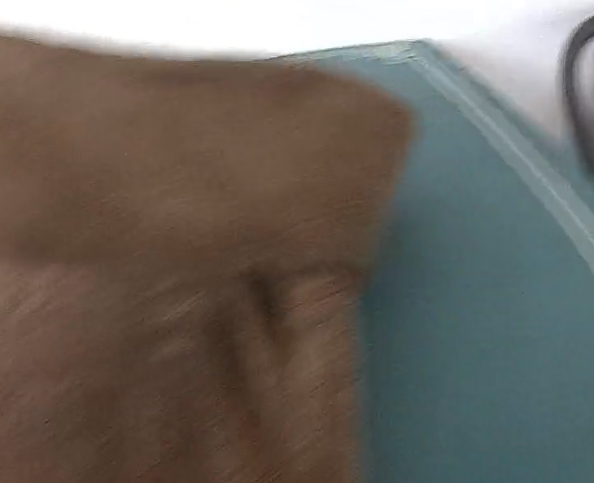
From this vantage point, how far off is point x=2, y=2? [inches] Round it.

Somewhere near 21 inches.

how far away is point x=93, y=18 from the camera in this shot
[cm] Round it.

The depth is 56 centimeters.

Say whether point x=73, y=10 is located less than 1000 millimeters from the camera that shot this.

Yes

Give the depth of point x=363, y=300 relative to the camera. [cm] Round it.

Maybe 22 centimeters.

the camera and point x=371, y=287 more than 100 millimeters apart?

Yes

